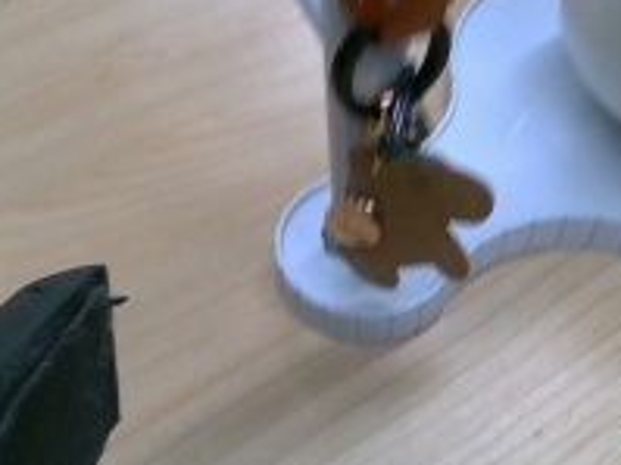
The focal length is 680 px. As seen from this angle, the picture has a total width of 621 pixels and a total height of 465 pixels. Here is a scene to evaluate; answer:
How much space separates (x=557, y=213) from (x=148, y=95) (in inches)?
6.57

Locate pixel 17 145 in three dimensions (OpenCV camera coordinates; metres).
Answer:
(-0.115, -0.034, 0.266)

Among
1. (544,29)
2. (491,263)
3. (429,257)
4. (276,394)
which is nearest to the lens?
(429,257)

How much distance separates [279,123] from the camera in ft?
0.880

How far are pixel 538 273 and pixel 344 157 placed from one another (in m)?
0.090

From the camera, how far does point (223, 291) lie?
22.0 cm

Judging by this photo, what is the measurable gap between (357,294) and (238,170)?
0.078m

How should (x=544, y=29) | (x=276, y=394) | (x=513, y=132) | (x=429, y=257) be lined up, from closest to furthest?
(x=429, y=257)
(x=276, y=394)
(x=513, y=132)
(x=544, y=29)

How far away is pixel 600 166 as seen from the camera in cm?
23.3

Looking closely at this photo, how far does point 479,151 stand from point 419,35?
0.103m

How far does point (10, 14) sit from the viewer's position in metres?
0.322

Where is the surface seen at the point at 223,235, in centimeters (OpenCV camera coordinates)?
(-3.0, 0.1, 23.4)

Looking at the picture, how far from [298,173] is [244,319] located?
0.211 feet

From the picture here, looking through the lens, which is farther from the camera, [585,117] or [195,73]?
[195,73]

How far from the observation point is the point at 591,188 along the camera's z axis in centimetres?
22.8

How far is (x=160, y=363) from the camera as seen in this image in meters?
0.204

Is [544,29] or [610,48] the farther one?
[544,29]

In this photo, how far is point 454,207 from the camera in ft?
0.540

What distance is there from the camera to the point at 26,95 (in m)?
0.284

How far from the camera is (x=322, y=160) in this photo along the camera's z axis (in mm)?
255

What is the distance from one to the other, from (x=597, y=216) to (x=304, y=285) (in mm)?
99

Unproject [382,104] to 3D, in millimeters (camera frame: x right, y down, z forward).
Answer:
(16, -28, 153)

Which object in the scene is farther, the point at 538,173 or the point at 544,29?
the point at 544,29
